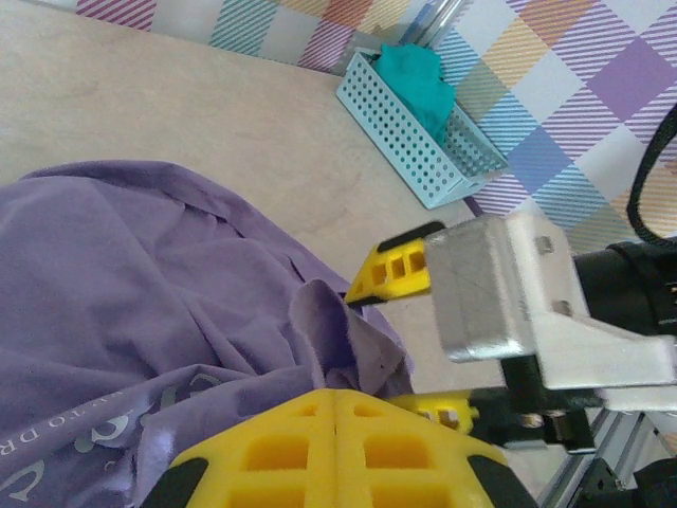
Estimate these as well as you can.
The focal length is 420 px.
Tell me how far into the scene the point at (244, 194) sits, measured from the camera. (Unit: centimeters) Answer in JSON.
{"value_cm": 46}

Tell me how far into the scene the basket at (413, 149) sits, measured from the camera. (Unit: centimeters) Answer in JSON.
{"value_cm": 65}

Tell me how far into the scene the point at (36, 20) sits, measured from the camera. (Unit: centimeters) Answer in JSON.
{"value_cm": 44}

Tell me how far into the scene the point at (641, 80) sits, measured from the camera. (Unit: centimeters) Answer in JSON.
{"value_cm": 62}

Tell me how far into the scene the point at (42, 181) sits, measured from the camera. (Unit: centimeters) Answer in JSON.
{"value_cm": 31}

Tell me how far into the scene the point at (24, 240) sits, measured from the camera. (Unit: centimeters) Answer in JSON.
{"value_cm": 27}

